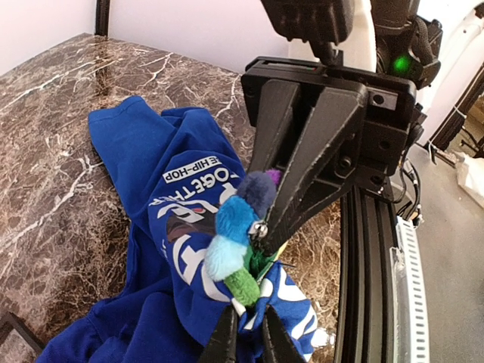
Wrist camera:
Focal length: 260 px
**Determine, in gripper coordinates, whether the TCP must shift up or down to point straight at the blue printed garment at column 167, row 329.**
down

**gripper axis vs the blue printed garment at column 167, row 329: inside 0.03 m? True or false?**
False

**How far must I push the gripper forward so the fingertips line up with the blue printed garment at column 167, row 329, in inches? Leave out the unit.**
0.8

